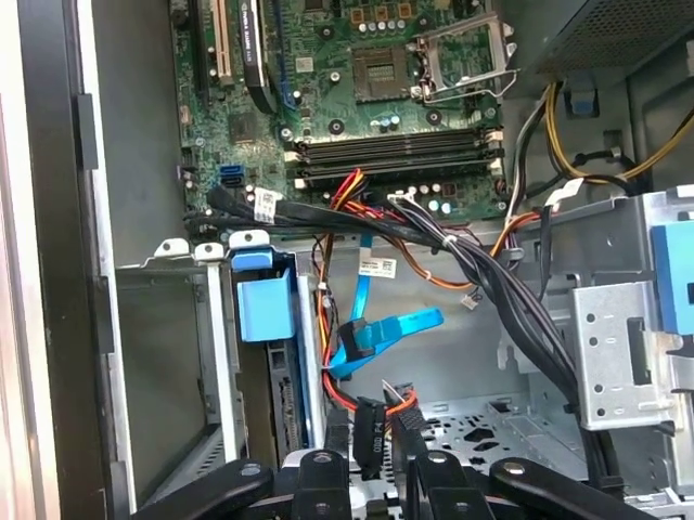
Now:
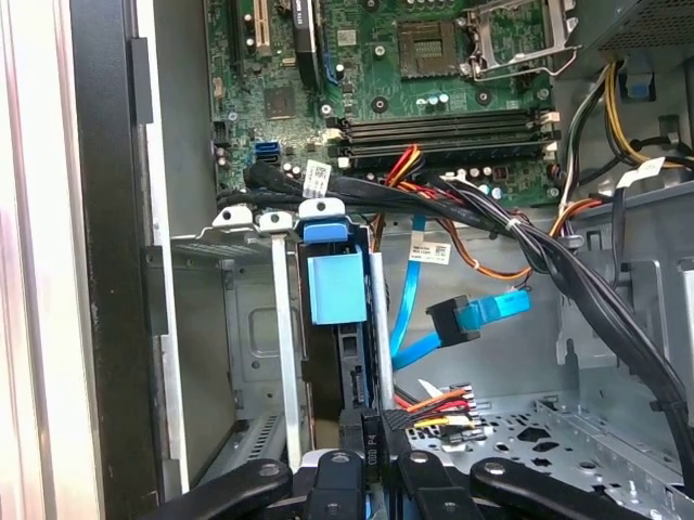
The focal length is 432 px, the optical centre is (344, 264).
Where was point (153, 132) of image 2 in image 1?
[98, 177]
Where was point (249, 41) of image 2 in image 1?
[212, 72]
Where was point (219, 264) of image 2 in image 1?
[189, 279]
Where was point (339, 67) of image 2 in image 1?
[296, 94]
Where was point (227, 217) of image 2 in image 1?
[166, 248]
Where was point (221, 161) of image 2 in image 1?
[189, 184]
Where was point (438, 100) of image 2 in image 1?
[390, 121]
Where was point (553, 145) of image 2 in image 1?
[496, 163]
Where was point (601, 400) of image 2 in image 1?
[545, 402]
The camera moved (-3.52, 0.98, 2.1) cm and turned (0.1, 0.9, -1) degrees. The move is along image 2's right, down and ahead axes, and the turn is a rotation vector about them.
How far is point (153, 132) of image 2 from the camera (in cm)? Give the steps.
Same point in image 1: (98, 177)
Lens distortion: small
Corrected for the turn = (98, 177) rotated by (-0.1, -0.9, 1) degrees = (91, 173)
Parallax in x = 91 − 153 = -62 px
Pixels from centre = 91 − 344 = -253 px
Depth = (focal length × move right − pixels from centre × move ahead) ÷ parallax = (432 × (-3.52) − (-253) × 2.1) ÷ (-62) = (-1520.64 − (-531.3)) ÷ (-62) = -989.34 ÷ (-62) = 16.0 cm
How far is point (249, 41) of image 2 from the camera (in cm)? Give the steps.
Same point in image 1: (212, 72)
Lens distortion: small
Corrected for the turn = (212, 72) rotated by (-0.1, -0.9, 1) degrees = (208, 70)
Parallax in x = 208 − 249 = -41 px
Pixels from centre = 208 − 344 = -136 px
Depth = (focal length × move right − pixels from centre × move ahead) ÷ parallax = (432 × (-3.52) − (-136) × 2.1) ÷ (-41) = (-1520.64 − (-285.6)) ÷ (-41) = -1235.04 ÷ (-41) = 30.1 cm
